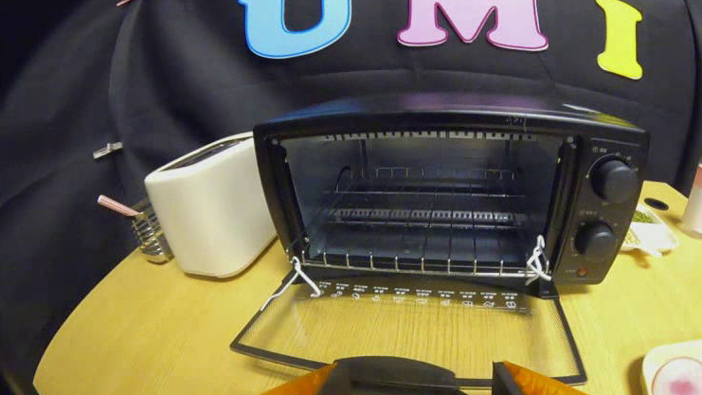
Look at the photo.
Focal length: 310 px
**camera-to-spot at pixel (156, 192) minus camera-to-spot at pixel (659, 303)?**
5.6 inches behind.

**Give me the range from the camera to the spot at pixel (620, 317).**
7.4 inches or so.

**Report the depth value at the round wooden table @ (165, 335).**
It's roughly 11.4 inches from the lens.

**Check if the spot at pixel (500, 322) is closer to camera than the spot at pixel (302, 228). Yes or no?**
yes

